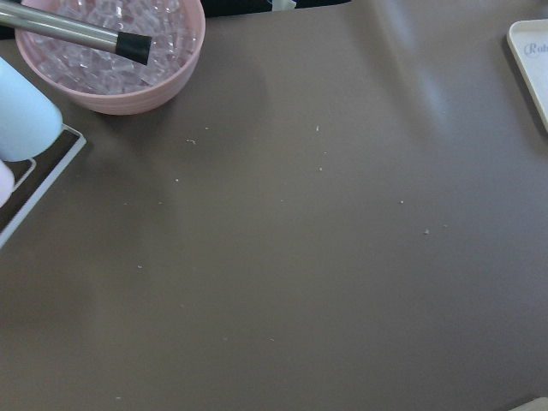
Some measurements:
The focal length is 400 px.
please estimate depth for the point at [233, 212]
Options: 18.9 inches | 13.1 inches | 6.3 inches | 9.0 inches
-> 18.9 inches
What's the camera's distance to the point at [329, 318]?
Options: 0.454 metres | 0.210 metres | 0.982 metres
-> 0.454 metres
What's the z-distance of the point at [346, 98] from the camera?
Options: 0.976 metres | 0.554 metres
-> 0.554 metres
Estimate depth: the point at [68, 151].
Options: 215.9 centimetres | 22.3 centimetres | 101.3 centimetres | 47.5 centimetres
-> 47.5 centimetres
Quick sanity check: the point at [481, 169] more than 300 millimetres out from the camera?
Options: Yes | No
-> Yes
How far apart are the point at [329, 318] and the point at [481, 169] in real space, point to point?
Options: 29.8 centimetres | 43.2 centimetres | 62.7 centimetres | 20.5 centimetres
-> 29.8 centimetres
